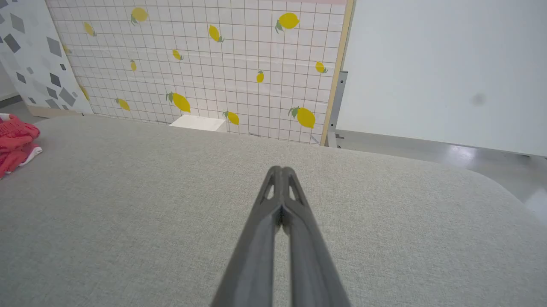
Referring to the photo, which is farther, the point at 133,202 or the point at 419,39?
the point at 419,39

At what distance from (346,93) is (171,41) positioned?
793 mm

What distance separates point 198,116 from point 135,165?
72.4 centimetres

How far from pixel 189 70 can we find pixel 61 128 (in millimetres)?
547

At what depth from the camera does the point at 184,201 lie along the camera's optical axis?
0.911 feet

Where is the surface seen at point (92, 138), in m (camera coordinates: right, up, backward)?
(-0.359, 0.029, -0.411)

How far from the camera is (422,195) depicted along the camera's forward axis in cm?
31.4

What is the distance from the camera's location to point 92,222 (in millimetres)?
245

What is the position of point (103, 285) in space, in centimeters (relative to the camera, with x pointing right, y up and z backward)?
(-16.0, -12.6, -19.2)

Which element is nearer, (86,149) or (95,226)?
(95,226)

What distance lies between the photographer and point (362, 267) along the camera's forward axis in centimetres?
21.6

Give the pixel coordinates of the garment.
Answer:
[15, 143]

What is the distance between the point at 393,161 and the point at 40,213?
0.543 metres

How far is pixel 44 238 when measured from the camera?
22.6 cm

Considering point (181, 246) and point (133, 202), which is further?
point (133, 202)

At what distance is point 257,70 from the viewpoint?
843 millimetres

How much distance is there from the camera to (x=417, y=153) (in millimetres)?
1051

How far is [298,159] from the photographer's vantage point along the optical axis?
1.238 feet
